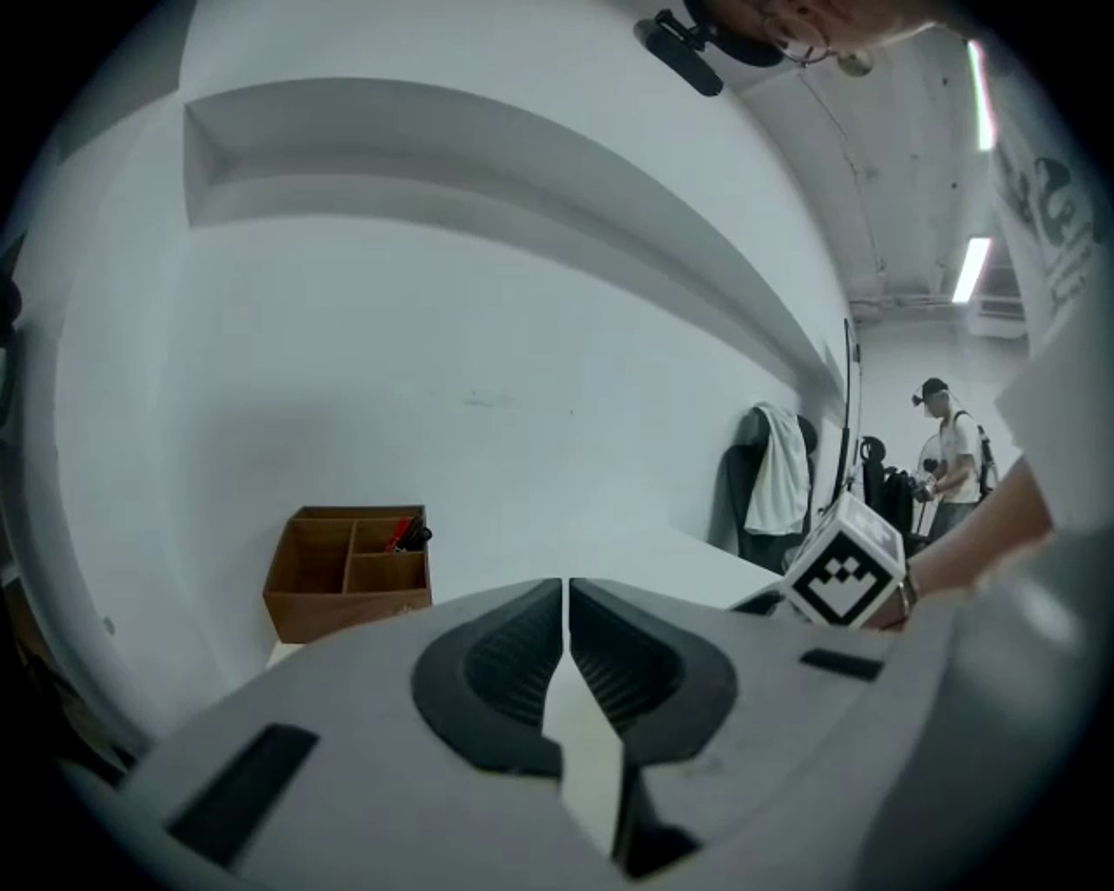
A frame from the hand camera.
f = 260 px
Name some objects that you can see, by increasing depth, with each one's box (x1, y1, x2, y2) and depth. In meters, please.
white cloth: [743, 404, 809, 534], 0.709 m
black chair: [724, 409, 818, 573], 0.790 m

